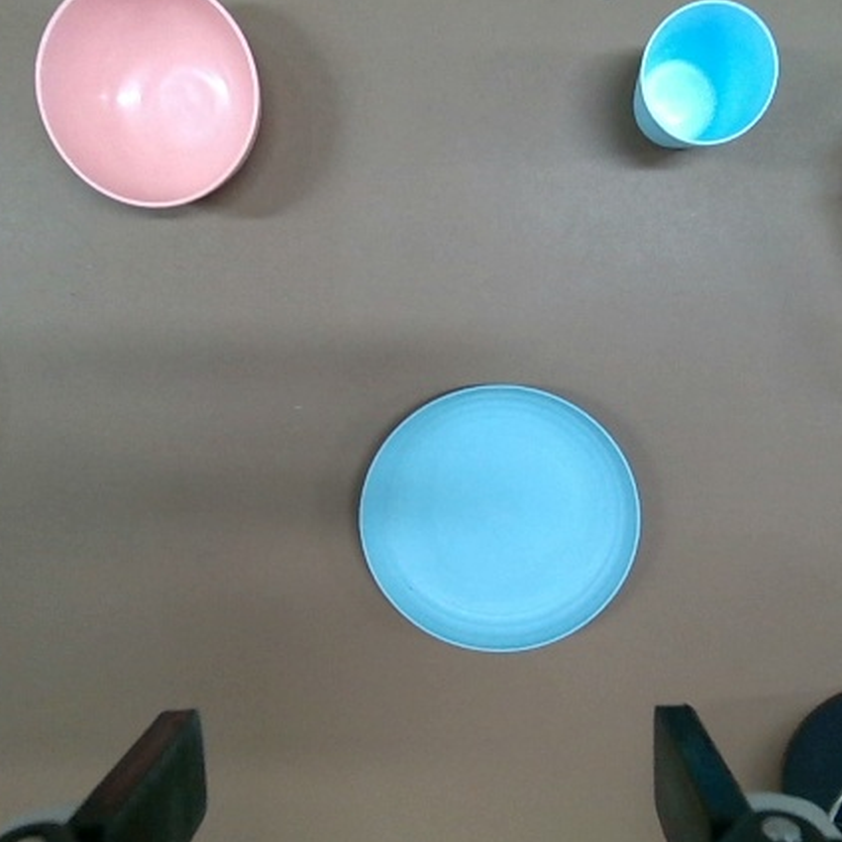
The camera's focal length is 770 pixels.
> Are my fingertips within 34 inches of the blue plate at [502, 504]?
Yes
